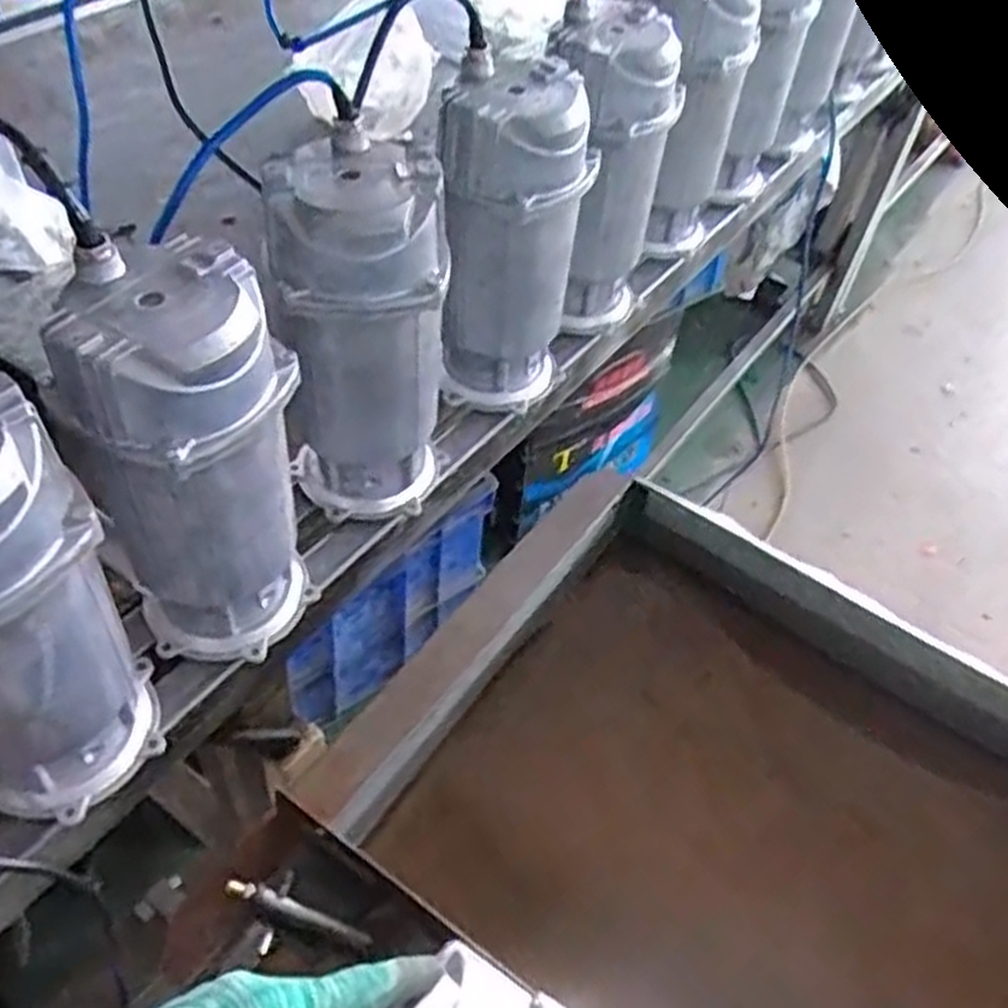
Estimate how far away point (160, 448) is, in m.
0.566
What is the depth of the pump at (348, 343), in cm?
73.3
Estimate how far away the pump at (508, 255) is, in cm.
83.3
